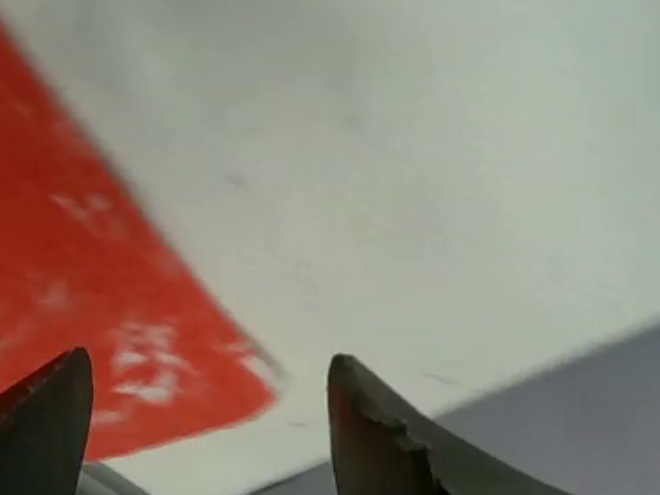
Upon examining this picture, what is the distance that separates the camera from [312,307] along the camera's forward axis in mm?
288

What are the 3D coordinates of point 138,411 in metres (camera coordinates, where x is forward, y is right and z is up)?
(0.303, -0.085, -0.073)

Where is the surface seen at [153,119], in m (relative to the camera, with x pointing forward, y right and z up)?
(0.218, -0.056, 0.040)

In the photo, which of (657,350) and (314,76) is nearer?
(314,76)

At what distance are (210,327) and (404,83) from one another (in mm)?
121

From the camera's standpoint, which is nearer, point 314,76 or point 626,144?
point 314,76

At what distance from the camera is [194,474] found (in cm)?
34.4

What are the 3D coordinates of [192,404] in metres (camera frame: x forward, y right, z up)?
(0.309, -0.062, -0.071)

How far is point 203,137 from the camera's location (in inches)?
8.92

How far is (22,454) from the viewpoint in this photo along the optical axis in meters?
0.090

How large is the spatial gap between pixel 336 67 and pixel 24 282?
0.436ft

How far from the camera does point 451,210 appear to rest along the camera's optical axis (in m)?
0.274

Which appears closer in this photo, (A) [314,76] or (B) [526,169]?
(A) [314,76]

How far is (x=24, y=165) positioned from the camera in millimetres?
214

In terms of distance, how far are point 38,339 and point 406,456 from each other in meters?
0.215

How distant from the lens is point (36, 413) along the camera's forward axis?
98mm

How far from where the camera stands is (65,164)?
0.716 ft

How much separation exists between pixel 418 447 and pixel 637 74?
208mm

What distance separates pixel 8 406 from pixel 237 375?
0.688ft

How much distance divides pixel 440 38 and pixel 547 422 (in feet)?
0.586

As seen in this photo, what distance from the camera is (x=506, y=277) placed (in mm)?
305

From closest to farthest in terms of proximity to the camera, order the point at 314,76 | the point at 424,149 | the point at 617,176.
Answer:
the point at 314,76
the point at 424,149
the point at 617,176

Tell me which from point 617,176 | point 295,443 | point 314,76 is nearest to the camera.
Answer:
point 314,76
